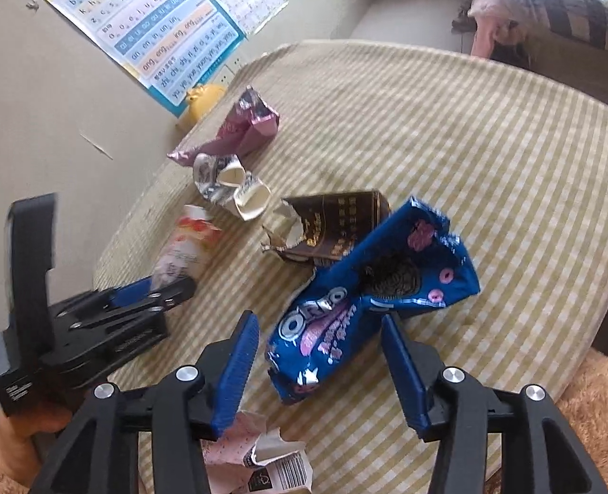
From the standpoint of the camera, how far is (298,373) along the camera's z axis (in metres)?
0.120

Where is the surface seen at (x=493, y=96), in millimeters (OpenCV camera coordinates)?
(152, -123, 176)

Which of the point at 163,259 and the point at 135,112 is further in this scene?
the point at 135,112

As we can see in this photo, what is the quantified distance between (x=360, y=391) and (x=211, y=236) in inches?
6.40

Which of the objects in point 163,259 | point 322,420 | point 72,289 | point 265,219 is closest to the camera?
point 322,420

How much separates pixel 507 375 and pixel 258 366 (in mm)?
154

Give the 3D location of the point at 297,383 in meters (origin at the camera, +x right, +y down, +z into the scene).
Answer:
(-0.003, 0.060, 0.119)

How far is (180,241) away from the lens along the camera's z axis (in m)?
0.217

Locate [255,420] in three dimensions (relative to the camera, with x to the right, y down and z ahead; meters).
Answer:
(-0.027, 0.092, 0.134)

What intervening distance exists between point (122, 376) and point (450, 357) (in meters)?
0.327

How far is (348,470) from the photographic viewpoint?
127 mm

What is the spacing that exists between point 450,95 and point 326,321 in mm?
209

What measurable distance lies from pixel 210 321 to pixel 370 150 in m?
0.188

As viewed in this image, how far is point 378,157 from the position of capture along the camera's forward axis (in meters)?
0.209

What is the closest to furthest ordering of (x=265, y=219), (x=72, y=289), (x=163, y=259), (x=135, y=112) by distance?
(x=163, y=259), (x=265, y=219), (x=72, y=289), (x=135, y=112)

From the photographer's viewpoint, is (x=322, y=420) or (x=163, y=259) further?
(x=163, y=259)

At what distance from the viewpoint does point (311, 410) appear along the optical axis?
15.4 centimetres

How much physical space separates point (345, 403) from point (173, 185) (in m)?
0.347

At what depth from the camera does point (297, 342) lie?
128 mm

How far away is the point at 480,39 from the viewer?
255mm

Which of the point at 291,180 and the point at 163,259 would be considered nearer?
the point at 163,259

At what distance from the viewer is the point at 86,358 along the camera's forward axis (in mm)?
108

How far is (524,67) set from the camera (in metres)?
0.241
